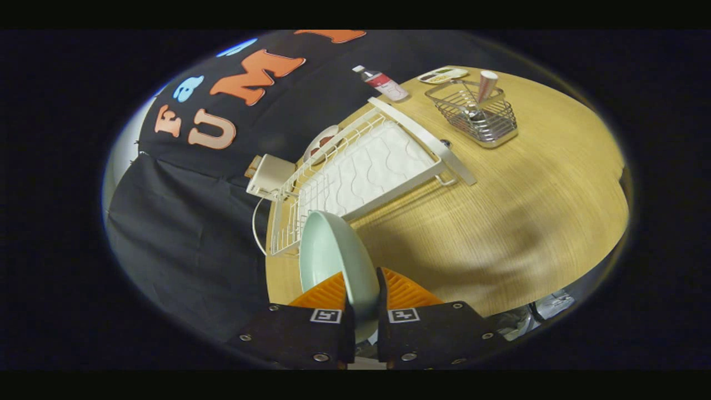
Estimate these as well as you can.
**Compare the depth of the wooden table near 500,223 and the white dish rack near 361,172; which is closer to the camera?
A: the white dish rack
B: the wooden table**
B

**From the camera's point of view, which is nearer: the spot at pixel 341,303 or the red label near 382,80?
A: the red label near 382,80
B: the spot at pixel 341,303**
B

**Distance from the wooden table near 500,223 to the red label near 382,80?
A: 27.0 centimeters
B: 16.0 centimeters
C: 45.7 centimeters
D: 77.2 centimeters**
C

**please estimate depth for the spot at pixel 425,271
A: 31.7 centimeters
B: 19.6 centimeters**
B

